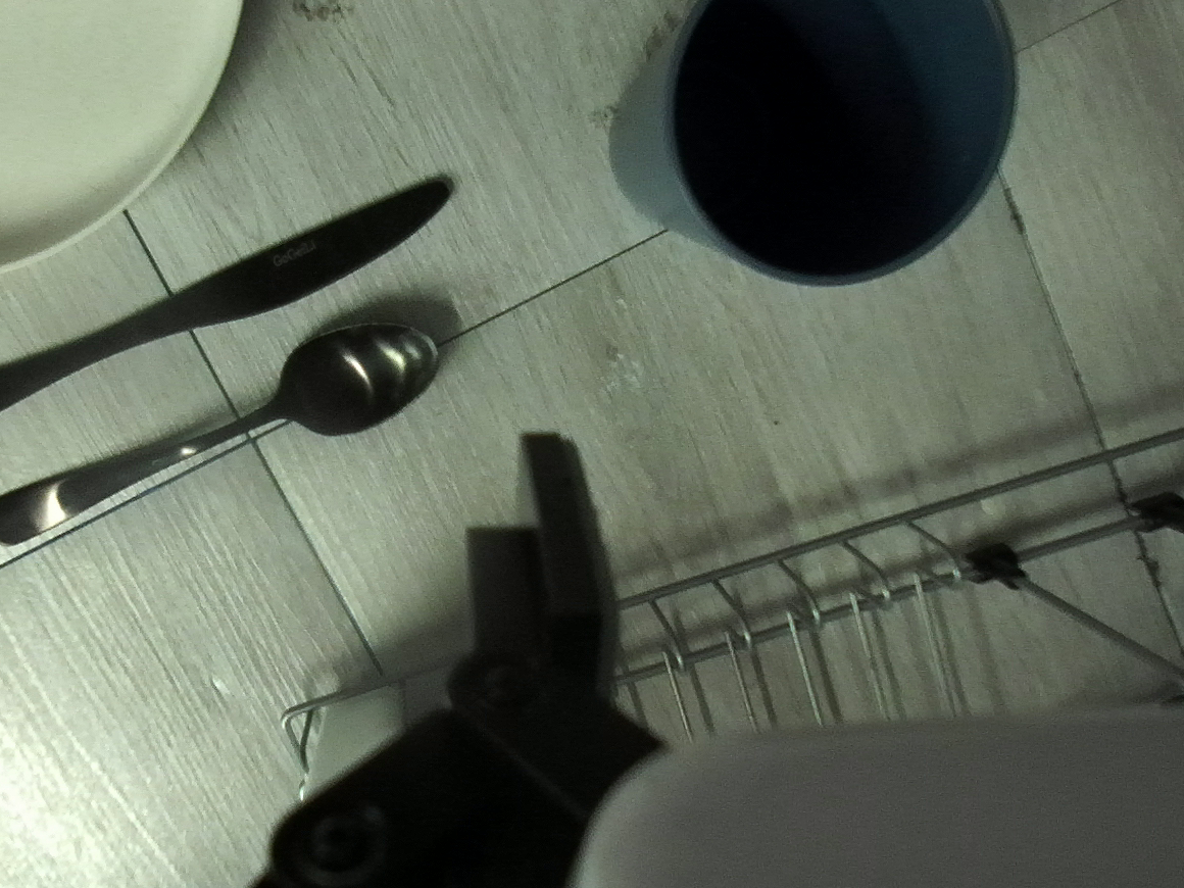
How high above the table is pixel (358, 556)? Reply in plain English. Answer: Relative to the table, the height of pixel (358, 556) is 0.0 cm.
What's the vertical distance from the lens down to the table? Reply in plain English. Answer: The lens's height over the table is 43.3 cm.
